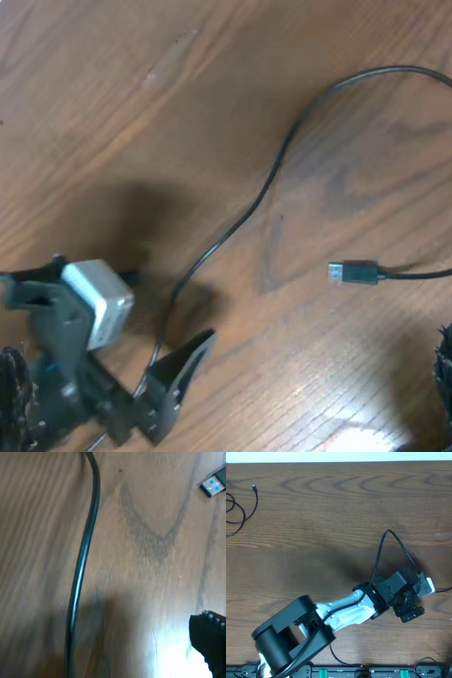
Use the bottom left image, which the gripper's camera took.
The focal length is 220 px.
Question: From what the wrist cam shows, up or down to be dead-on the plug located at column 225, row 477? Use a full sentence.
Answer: Going by the hand-eye camera, the hand must shift toward the plug located at column 225, row 477 up.

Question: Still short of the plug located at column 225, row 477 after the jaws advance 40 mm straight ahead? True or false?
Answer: true

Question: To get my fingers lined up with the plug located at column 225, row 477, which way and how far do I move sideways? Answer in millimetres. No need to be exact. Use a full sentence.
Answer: In the left-right direction, the plug located at column 225, row 477 is displaced from the claw by 99 mm to the right.

